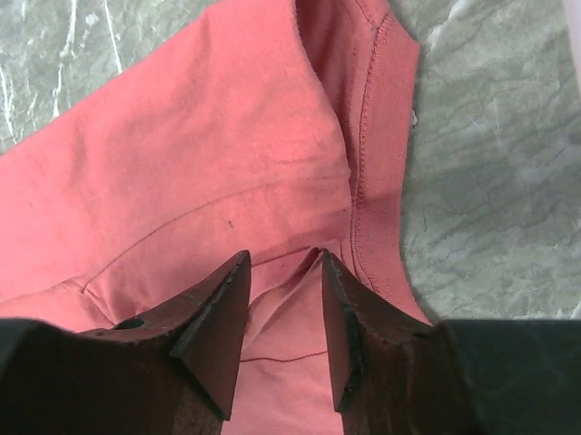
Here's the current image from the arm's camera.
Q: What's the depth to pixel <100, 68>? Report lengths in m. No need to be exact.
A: 0.20
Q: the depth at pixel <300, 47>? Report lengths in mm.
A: 130
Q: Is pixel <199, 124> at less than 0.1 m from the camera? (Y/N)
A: N
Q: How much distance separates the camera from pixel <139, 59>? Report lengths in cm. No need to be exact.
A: 19
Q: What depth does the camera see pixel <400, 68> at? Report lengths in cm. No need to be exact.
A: 14
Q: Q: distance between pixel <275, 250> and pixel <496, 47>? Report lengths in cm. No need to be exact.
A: 13
